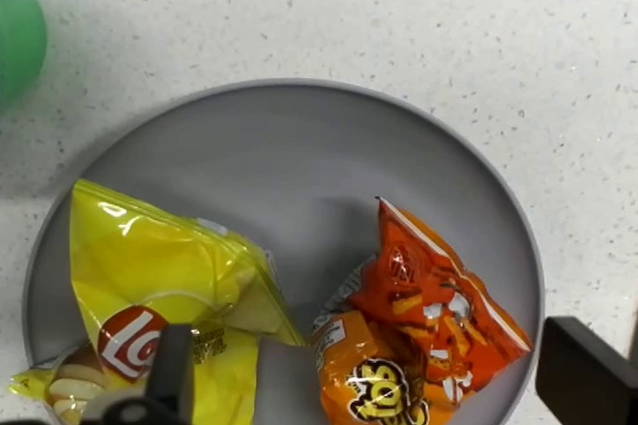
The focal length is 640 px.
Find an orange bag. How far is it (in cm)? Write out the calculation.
Position in the image: (413, 343)
Edges: (325, 408), (463, 267)
Apparent size = sqrt((463 - 325)**2 + (408 - 267)**2) = 197 px
True size ~ 9.0 cm
Depth = focal length * true size / apparent size = 640 * 9.0 / 197 = 29.2 cm
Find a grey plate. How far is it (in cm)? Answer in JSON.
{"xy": [269, 158], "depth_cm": 30.5}
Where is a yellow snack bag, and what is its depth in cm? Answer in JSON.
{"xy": [166, 270], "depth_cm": 25.8}
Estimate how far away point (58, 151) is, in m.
0.307
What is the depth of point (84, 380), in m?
0.298
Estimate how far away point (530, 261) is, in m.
0.320
